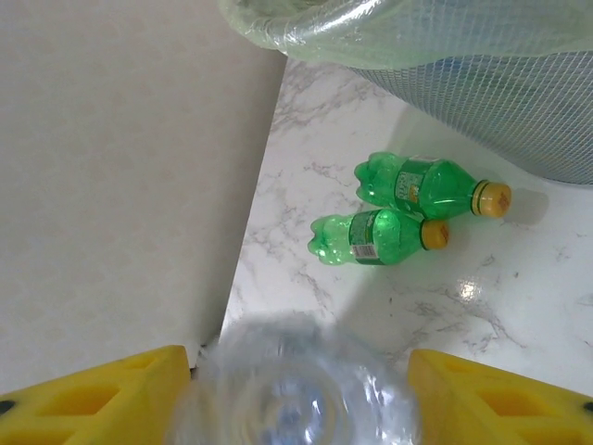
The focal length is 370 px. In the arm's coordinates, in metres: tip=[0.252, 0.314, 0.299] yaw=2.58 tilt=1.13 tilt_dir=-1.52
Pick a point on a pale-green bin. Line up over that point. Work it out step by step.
Pale-green bin: at (482, 103)
Spot straight below the gripper: right of the picture
Error right in the picture ≈ 0.025 m (measured parallel to the ground, though from here the point appears left of the landing spot)
Error up in the picture ≈ 0.121 m
Picture right, in the arm's axes = (cos(yaw), sin(yaw)) = (cos(2.58), sin(2.58)) = (-0.846, 0.533)
Picture up, in the arm's axes = (-sin(yaw), cos(yaw)) = (-0.533, -0.846)
Move = error right × picture right + error up × picture up = 0.025 × (-0.846, 0.533) + 0.121 × (-0.533, -0.846) = (-0.086, -0.089) m
New position = tip + move = (0.252, 0.314) + (-0.086, -0.089) = (0.166, 0.225) m
Distance to move = √((-0.086)² + (-0.089)²) = 0.124 m
Lined up already (within 0.02 m)? 0.124 ≥ 0.02, so no
